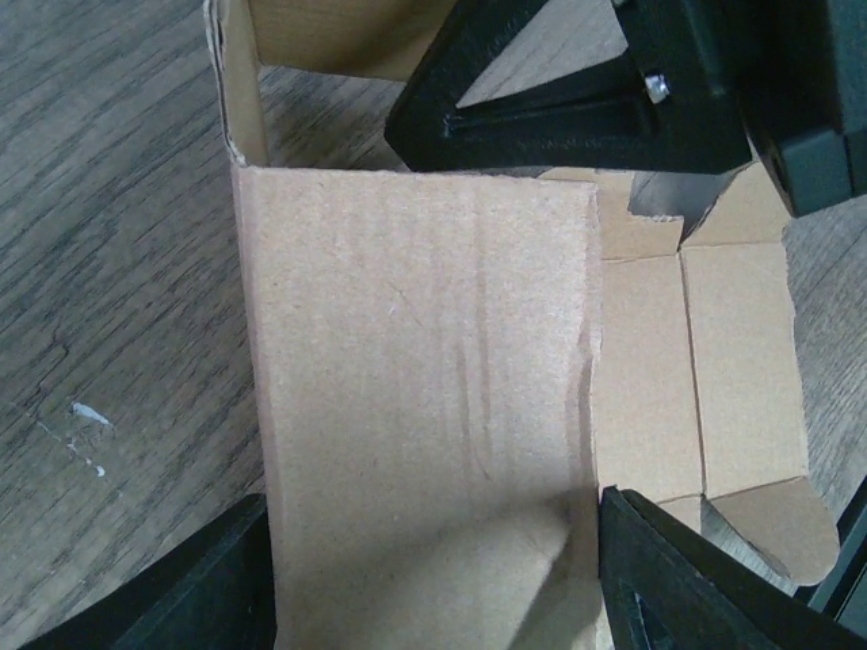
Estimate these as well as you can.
To aim the arm at the plain brown cardboard paper box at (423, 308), jog it 3 mm to the left and 41 mm up.
